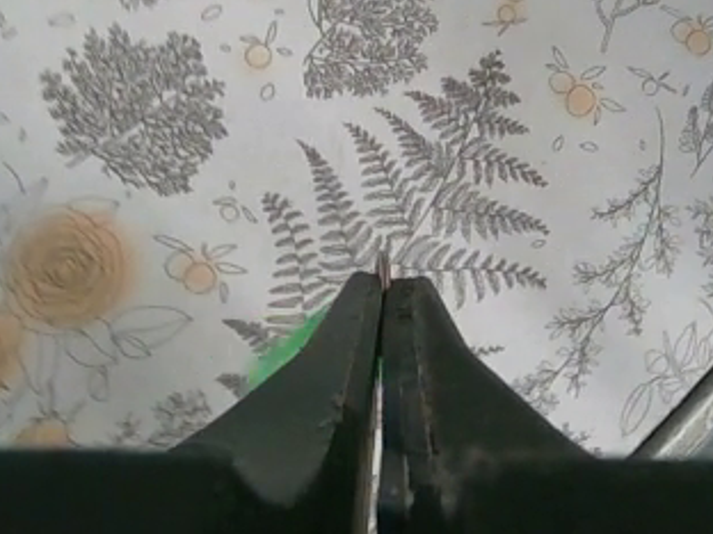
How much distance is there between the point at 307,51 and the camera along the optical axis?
31.7cm

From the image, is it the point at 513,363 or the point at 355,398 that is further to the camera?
the point at 513,363

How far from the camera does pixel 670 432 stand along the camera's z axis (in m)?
0.328

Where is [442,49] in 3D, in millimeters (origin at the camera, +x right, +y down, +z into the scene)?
(32, -81, 325)

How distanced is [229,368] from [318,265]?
0.046m

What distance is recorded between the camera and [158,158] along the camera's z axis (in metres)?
0.307

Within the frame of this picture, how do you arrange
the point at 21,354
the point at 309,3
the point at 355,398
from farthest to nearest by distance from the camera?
the point at 309,3
the point at 21,354
the point at 355,398

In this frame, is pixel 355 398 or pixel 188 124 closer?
pixel 355 398

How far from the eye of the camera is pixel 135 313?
0.992ft

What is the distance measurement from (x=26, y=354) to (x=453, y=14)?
191mm

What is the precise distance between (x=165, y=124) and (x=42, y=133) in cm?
4.1

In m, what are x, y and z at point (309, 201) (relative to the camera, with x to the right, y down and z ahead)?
(-0.016, -0.023, 0.314)

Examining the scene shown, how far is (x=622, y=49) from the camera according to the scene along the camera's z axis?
33.6 centimetres

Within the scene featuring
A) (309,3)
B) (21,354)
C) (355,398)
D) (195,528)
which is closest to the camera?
(195,528)

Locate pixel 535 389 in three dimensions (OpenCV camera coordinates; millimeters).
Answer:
(64, 43, 321)

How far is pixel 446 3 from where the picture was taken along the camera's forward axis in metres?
0.326

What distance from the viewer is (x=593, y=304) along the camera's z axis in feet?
1.071

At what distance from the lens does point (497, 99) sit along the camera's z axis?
0.327m

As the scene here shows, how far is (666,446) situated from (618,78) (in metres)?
0.139

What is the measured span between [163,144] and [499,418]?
242 millimetres

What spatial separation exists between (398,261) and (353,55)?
0.077 metres

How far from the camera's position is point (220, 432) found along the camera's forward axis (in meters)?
0.085

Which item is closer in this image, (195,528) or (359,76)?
(195,528)
